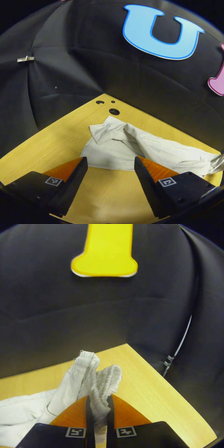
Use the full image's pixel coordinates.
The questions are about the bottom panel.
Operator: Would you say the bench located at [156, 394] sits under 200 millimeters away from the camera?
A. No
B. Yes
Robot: A
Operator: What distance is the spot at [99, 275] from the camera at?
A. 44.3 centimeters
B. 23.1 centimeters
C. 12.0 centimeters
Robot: B
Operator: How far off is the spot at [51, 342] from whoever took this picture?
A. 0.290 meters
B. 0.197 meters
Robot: A
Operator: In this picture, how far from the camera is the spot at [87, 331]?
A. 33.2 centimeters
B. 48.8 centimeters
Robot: A
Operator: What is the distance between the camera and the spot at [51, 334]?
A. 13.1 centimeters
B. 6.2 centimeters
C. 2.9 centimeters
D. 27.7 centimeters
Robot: D
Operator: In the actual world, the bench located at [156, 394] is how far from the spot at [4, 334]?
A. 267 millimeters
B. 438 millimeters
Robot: B
